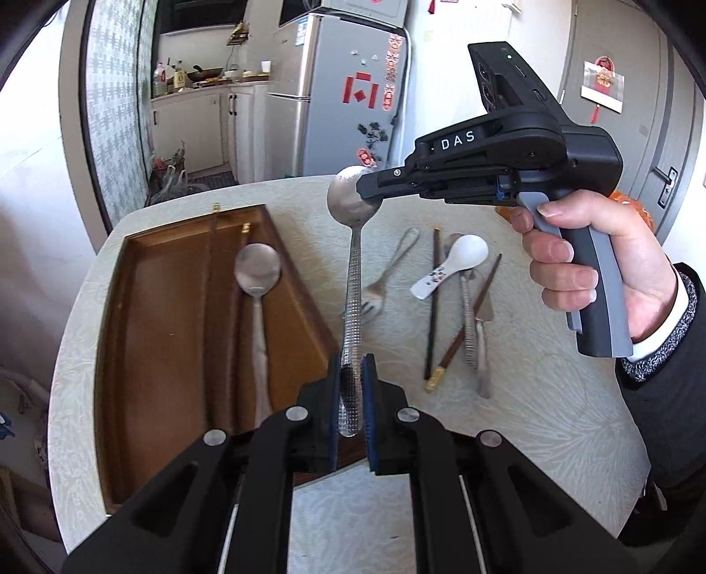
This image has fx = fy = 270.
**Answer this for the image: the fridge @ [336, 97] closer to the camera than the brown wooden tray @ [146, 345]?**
no

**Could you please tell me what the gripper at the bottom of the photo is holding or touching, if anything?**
It is holding a metal spoon by its handle.

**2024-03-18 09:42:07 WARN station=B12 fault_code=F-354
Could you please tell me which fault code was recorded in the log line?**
The recorded fault code was F-354.

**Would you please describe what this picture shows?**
A black gripper and a second, hand-held device marked DAS meet at an upright object above a pale patterned table with a tray and various utensils, with a kitchen area in the background.

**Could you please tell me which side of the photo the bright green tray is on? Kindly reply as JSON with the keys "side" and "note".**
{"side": "left", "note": "The tray is brown, not bright green."}

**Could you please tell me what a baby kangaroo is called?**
A joey.

